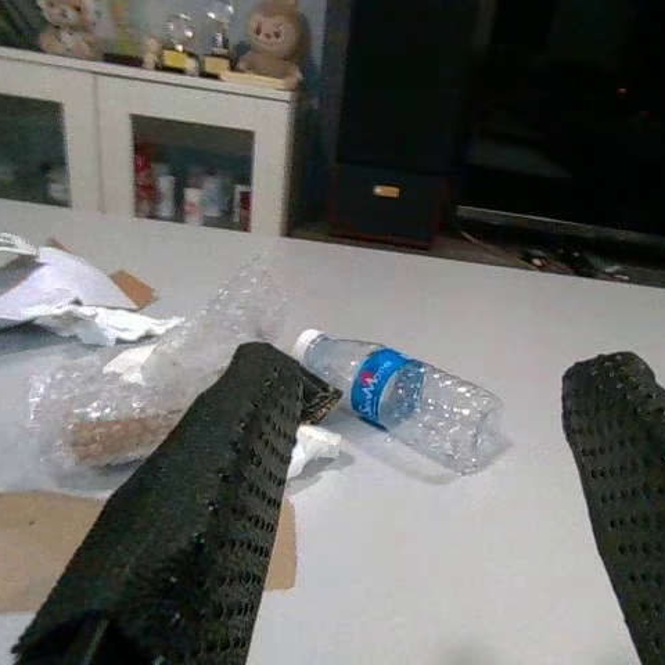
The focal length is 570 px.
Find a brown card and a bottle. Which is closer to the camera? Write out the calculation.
Brown card: pixel (14, 539), depth: about 24.7 cm
Bottle: pixel (432, 409), depth: about 33.9 cm
Comparison: 24.7 < 33.9
Closer to the camera: brown card
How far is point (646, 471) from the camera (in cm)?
7.4
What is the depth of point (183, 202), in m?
1.197
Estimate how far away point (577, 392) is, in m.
0.100
